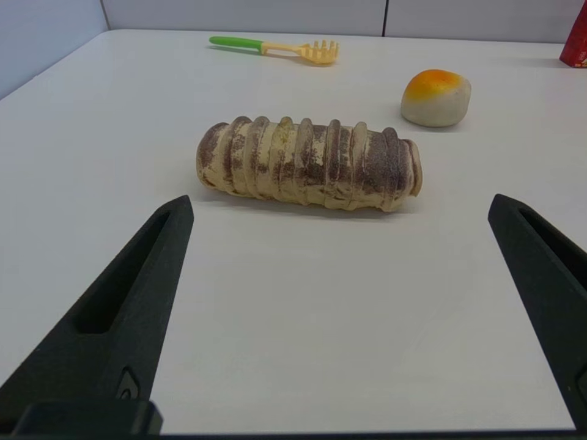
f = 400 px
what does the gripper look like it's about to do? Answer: probably grasp the ridged brown-and-cream roll
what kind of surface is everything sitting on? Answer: It's all on a plain, smooth white tabletop.
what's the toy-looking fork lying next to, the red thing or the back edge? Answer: The fork is lying next to the back edge, well away from the red thing.
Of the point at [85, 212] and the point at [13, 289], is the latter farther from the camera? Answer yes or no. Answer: no
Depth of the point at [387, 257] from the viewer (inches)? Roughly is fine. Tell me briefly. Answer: Roughly 10 inches.
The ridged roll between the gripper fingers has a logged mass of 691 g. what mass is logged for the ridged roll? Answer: The logged mass is 691 g.
